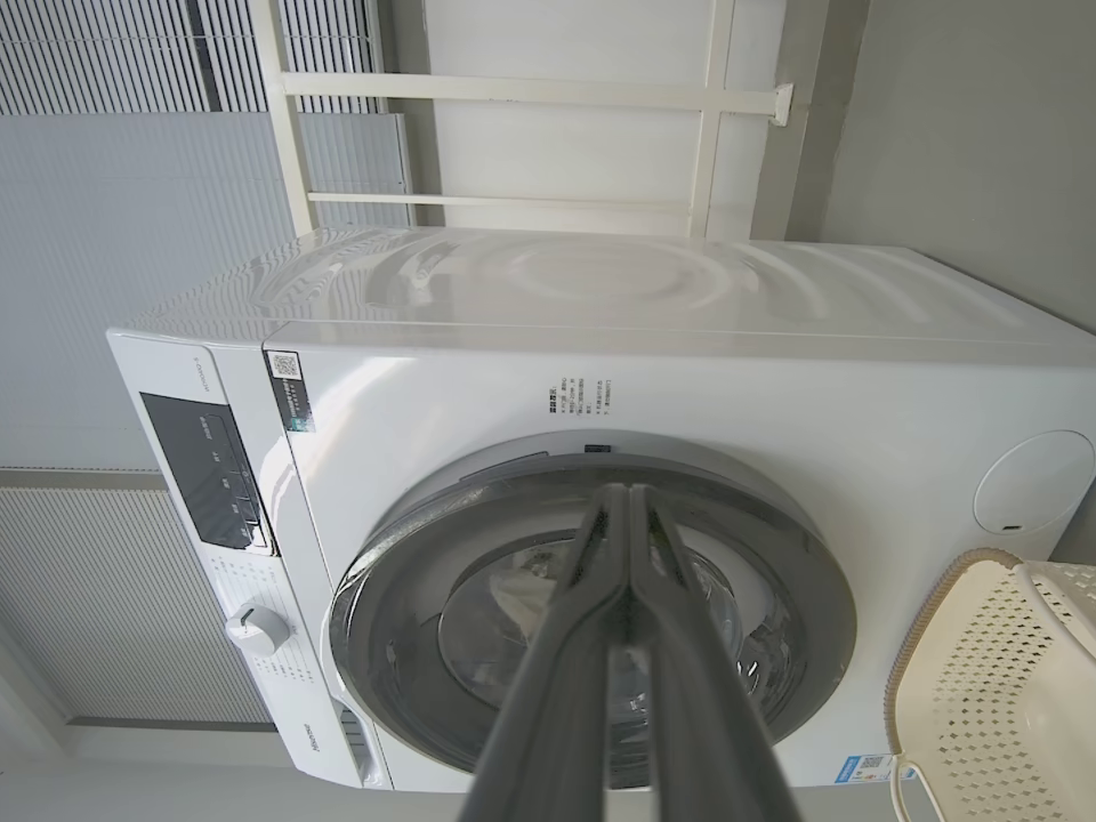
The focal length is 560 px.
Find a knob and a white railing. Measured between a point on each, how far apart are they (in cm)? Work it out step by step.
Knob: pixel (259, 629), depth ≈ 50.6 cm
White railing: pixel (716, 101), depth ≈ 96.4 cm
Gap in the image plane ≈ 89.6 cm
Depth gap = 96.4 - 50.6 = 45.8 cm
Total distance = √(gap in the image plane² + depth gap²) = √(89.6² + 45.8²) = 100.6 cm
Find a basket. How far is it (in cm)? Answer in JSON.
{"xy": [1081, 711], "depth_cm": 50.0}
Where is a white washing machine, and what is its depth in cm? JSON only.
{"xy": [401, 386], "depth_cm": 39.3}
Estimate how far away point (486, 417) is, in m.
0.407
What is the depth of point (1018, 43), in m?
0.570
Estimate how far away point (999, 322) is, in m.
0.471
